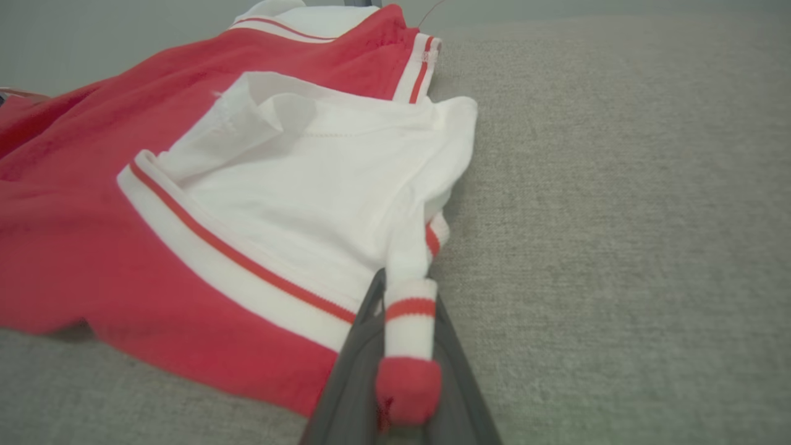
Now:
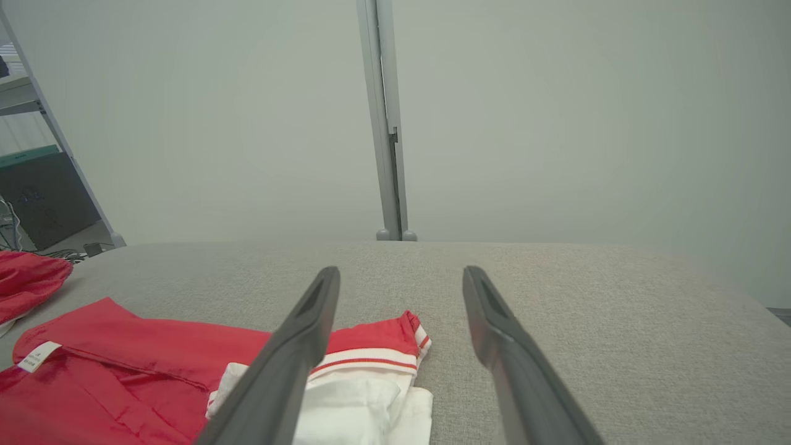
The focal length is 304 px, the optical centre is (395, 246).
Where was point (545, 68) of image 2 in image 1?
out of view
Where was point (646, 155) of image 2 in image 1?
out of view
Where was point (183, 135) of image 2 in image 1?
out of view
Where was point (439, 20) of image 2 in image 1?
out of view
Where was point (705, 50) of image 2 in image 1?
out of view
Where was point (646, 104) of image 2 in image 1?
out of view
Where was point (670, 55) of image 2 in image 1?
out of view
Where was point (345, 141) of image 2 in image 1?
out of view
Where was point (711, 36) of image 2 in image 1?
out of view
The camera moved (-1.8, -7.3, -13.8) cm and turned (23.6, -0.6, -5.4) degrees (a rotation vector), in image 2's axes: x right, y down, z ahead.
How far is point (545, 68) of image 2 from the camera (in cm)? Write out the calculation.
Match in image 1: out of view, so can't triangulate
Depth by eye ≈ 58.2 cm
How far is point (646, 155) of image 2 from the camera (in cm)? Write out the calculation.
Match in image 1: out of view, so can't triangulate
Depth by eye ≈ 61.2 cm
